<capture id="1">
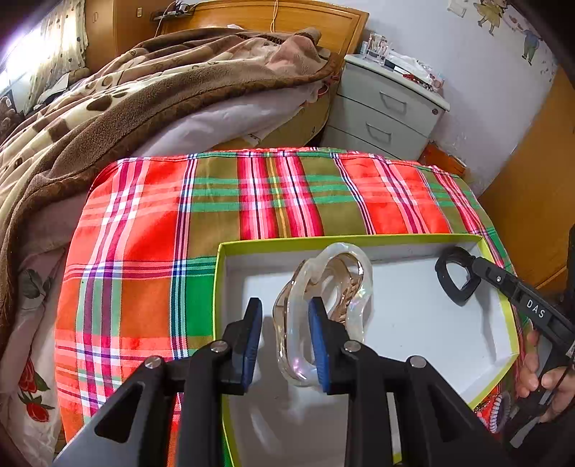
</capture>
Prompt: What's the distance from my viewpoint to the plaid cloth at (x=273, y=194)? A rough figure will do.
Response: 19 cm

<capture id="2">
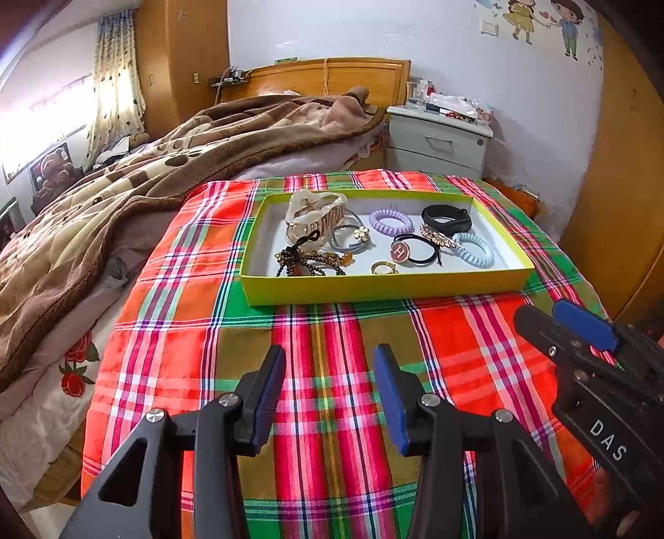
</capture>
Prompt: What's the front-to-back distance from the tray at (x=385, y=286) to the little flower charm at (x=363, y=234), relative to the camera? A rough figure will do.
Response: 6 cm

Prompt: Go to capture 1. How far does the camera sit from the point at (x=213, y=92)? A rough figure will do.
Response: 32 cm

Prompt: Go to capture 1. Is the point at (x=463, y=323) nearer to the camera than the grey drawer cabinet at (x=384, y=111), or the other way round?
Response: The point at (x=463, y=323)

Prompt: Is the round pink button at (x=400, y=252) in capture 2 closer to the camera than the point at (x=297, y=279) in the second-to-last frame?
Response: No

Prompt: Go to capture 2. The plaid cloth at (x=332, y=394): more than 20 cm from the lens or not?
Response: No

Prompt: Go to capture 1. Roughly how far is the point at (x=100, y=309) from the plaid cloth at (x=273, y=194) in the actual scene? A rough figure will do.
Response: 17 cm

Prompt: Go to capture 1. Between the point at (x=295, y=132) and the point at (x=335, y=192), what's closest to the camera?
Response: The point at (x=335, y=192)

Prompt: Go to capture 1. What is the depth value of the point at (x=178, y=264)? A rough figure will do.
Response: 15 cm

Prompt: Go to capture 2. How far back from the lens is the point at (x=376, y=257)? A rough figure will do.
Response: 25 cm

